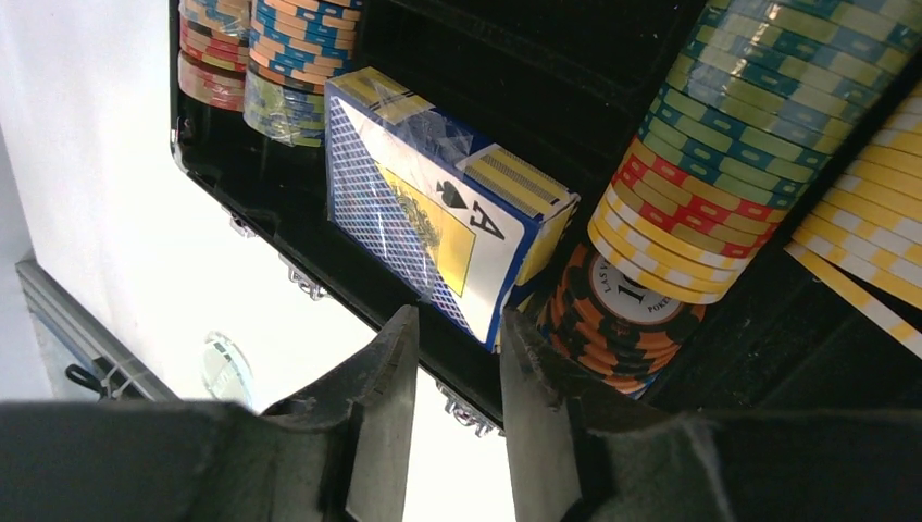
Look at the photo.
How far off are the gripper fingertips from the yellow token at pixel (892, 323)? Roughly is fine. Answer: 103mm, roughly.
